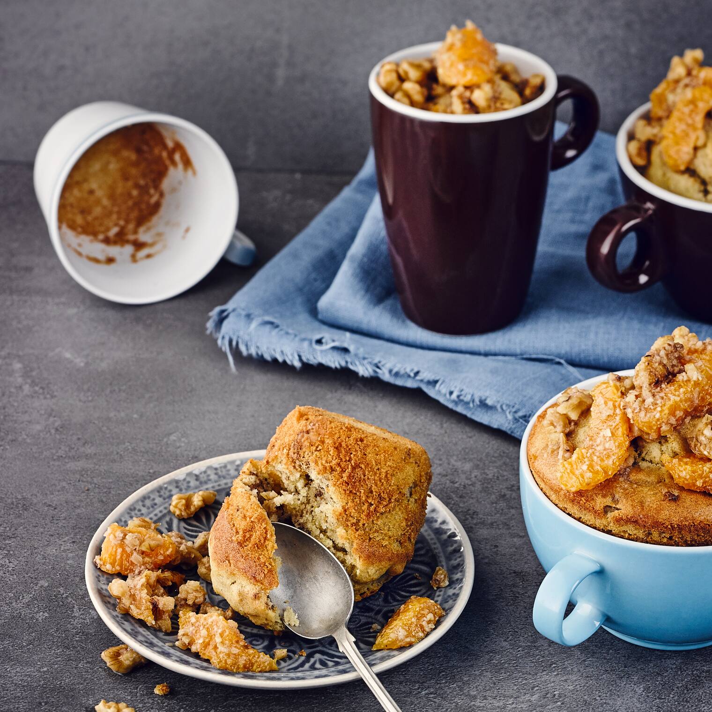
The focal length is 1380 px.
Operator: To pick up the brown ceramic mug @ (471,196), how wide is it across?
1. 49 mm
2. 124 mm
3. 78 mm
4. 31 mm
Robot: 3
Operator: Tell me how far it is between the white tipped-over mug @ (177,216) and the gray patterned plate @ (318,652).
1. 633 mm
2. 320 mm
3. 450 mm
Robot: 2
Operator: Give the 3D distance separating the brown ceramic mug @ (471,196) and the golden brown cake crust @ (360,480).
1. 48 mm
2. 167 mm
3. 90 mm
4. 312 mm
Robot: 2
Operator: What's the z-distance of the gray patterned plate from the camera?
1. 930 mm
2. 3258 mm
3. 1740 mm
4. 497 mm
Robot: 4
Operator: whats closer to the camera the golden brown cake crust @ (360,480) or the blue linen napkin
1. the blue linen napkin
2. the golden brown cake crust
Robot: 2
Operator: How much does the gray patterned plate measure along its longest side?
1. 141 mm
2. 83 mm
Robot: 1
